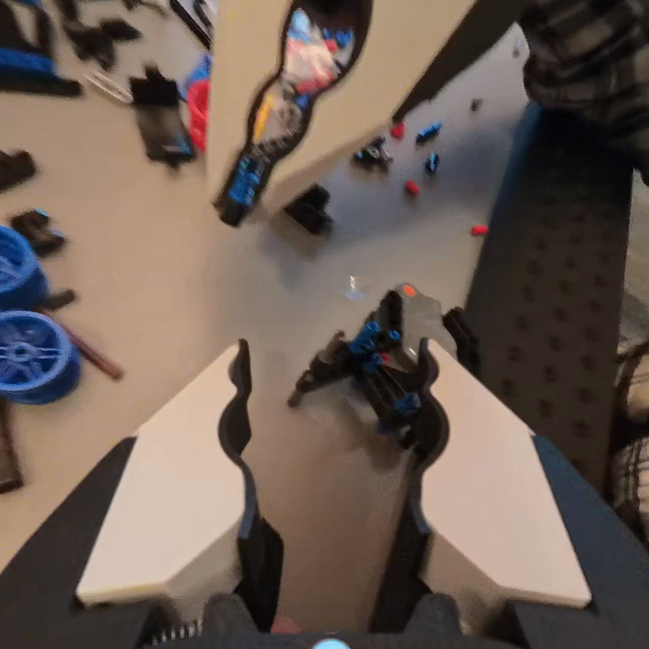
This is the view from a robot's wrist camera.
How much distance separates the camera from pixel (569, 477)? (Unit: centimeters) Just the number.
7.5
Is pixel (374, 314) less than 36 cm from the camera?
Yes.
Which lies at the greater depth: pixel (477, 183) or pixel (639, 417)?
pixel (477, 183)
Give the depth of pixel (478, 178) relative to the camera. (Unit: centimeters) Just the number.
29.9
